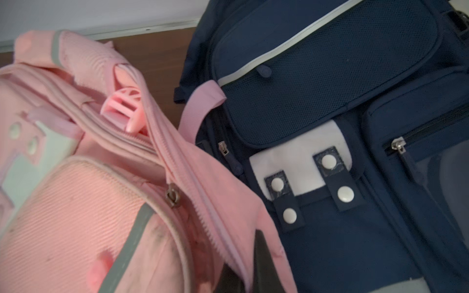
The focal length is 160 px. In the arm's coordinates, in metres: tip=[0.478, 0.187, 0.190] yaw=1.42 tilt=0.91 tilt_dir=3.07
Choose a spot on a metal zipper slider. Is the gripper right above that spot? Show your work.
Metal zipper slider: at (235, 165)
Spot straight below the gripper: (234, 240)
Gap right in the image ≈ -0.007 m
Gap up in the image ≈ 0.075 m
Image right, in the arm's axes = (cos(yaw), sin(yaw)) = (cos(1.42), sin(1.42)) = (0.150, 0.989)
Image up, in the arm's axes = (-sin(yaw), cos(yaw)) = (-0.989, 0.150)
Move = gap right · image right + gap up · image up = -0.007 · (0.150, 0.989) + 0.075 · (-0.989, 0.150) = (-0.075, 0.004) m
Goal = tip + move = (0.478, 0.187) + (-0.075, 0.004) = (0.403, 0.191) m
Distance to move = √((-0.075)² + 0.004²) = 0.075 m
Lined up (within 0.02 m)? 0.075 ≥ 0.02, so no
